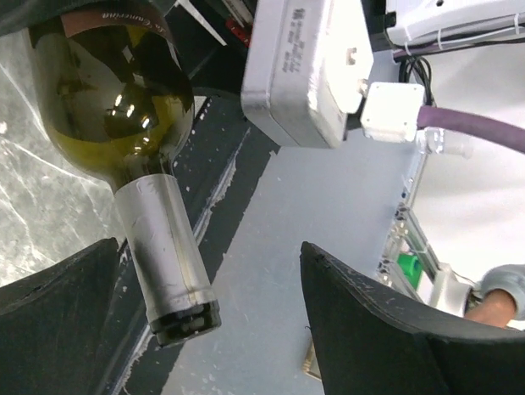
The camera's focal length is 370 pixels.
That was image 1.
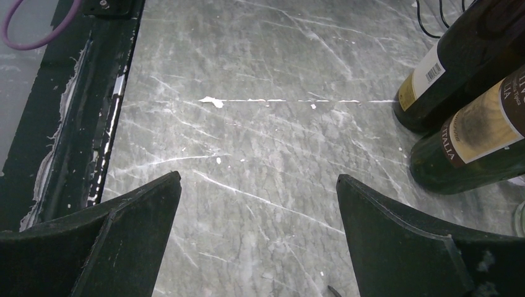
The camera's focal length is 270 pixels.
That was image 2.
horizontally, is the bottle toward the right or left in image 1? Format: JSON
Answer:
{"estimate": "left"}
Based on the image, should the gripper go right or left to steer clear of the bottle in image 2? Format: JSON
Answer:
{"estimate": "left"}
